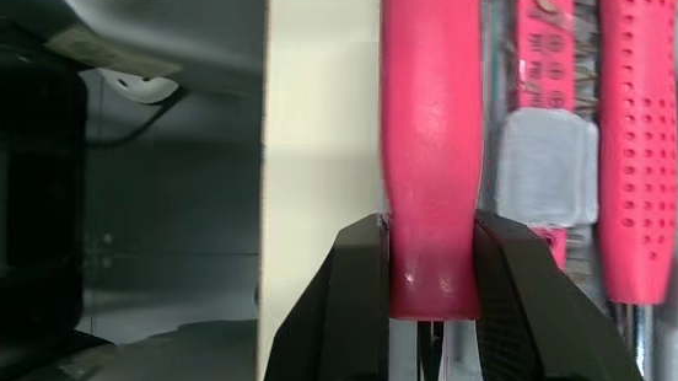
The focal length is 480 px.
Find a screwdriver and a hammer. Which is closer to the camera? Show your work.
Screwdriver: pixel (429, 106), depth: about 8.8 cm
Hammer: pixel (635, 132), depth: about 12.7 cm
Compare the depths: 8.8 < 12.7
Closer: screwdriver
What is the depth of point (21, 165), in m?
0.18
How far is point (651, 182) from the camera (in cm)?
12.6
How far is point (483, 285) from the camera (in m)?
0.08
